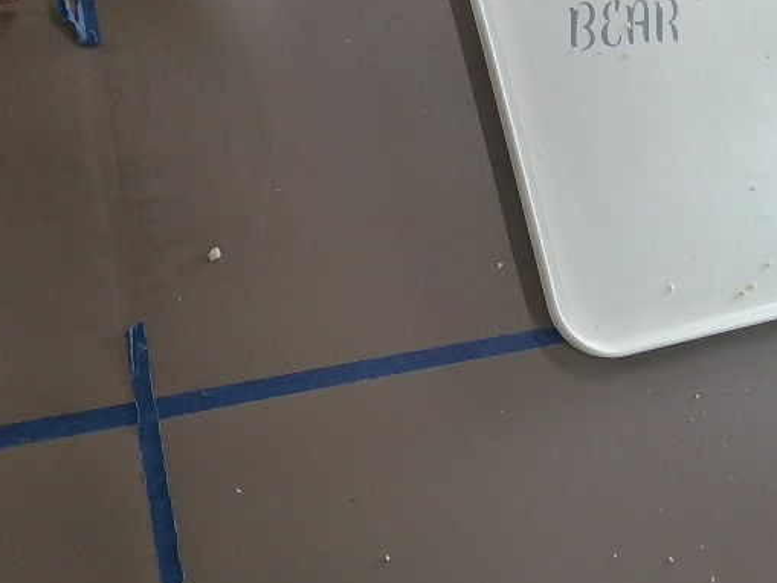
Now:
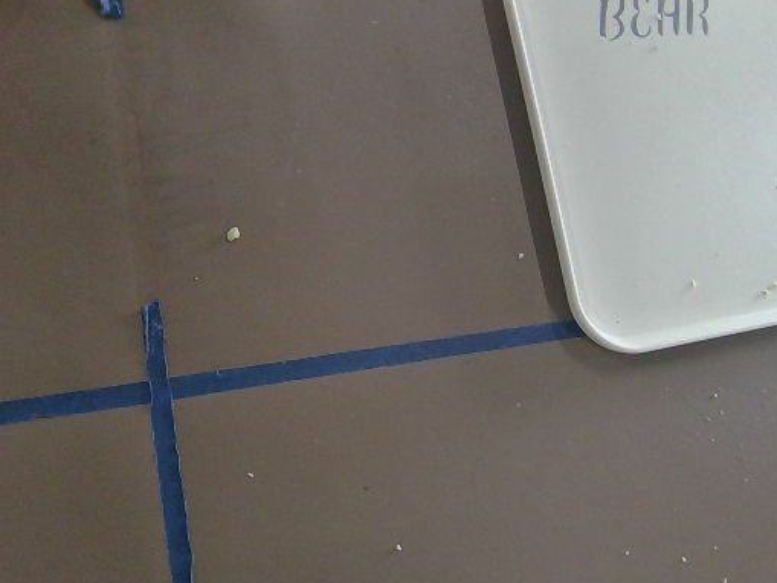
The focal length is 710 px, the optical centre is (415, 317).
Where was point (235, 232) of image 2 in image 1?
[217, 252]
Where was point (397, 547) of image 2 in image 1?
[386, 557]
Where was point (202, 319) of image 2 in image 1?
[186, 339]
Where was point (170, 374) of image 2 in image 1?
[156, 394]
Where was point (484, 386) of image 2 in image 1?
[468, 395]
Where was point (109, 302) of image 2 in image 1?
[93, 326]
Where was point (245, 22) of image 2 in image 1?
[220, 45]
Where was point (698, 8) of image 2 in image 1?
[667, 16]
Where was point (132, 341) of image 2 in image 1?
[117, 363]
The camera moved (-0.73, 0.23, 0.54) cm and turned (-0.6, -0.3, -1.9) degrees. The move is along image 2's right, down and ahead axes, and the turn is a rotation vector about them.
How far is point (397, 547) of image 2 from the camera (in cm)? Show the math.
In image 1: (386, 557)
Lens distortion: small
Without the rotation = (386, 557) rotated by (0.6, 0.3, 1.9) degrees = (382, 548)
Disparity in x = 382 - 397 = -15 px
Pixels from centre = 382 - 415 = -33 px
Depth = (focal length * move right - pixels from centre * move ahead) / disparity = (710 * (-0.73) - (-33) * 0.54) / (-15) = (-518.3 - (-17.82)) / (-15) = -500.48 / (-15) = 33.4 cm
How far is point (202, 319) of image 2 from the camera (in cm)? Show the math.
In image 1: (186, 339)
Lens distortion: small
Without the rotation = (186, 339) rotated by (0.6, 0.3, 1.9) degrees = (190, 324)
Disparity in x = 190 - 202 = -12 px
Pixels from centre = 190 - 415 = -225 px
Depth = (focal length * move right - pixels from centre * move ahead) / disparity = (710 * (-0.73) - (-225) * 0.54) / (-12) = (-518.3 - (-121.5)) / (-12) = -396.8 / (-12) = 33.1 cm
